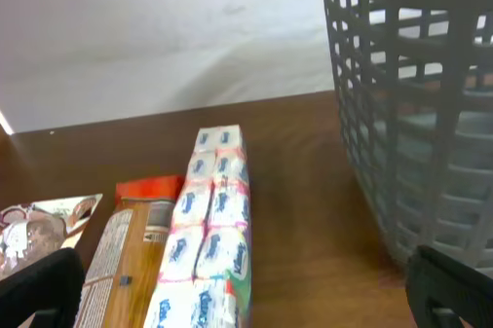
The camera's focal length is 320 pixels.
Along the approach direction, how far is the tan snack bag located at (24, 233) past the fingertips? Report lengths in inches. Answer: 6.8 in
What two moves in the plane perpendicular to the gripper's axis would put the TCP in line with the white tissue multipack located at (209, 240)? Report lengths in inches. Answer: left 1.3 in, down 3.7 in
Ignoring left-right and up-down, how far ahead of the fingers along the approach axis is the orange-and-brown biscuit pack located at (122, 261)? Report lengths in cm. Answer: 13.7 cm
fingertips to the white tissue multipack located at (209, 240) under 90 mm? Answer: no
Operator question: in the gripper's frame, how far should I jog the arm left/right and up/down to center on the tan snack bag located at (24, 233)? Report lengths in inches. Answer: left 8.9 in, down 5.3 in
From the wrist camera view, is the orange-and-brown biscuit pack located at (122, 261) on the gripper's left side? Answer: yes
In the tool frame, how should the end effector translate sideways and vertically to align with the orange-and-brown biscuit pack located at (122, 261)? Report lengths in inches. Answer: left 4.6 in, down 5.4 in
